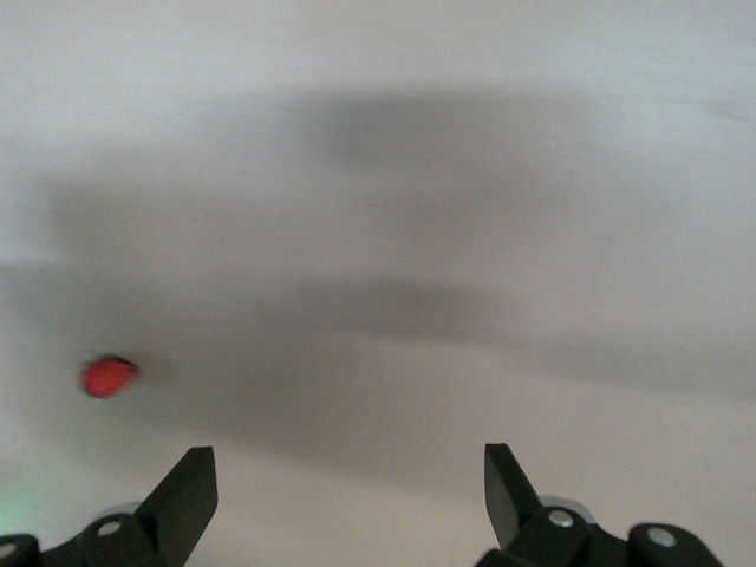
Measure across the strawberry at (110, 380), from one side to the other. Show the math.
True span ≈ 3.0 cm
Edge pixels: (99, 358), (117, 393)
Apparent span = √((117 - 99)² + (393 - 358)²) = 39 px
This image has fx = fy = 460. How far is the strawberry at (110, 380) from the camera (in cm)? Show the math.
Distance from the camera = focal length × true span / apparent span = 460 × 3.0 / 39 = 35.4 cm
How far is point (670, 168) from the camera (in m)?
0.199
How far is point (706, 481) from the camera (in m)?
0.246
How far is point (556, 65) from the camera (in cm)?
19.9
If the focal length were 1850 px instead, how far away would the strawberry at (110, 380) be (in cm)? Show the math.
Distance from the camera = focal length × true span / apparent span = 1850 × 3.0 / 39 = 142.3 cm
